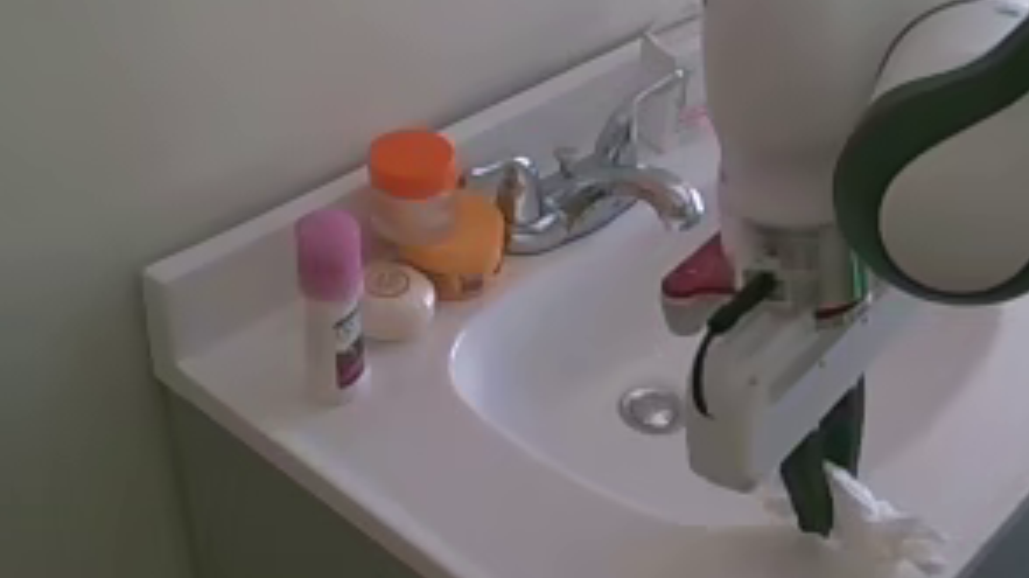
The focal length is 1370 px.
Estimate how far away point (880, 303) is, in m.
0.748
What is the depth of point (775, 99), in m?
0.607
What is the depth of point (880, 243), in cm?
54.7
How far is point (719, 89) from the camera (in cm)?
62.3
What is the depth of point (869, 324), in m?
0.744
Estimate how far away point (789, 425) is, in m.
0.699
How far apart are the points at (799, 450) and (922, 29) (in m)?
0.245
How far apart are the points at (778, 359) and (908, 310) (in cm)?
14.0
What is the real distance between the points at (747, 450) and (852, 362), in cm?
10.2
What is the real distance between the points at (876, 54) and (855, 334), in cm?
17.3
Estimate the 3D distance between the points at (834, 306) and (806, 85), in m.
0.129
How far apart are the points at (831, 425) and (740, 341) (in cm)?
14.6
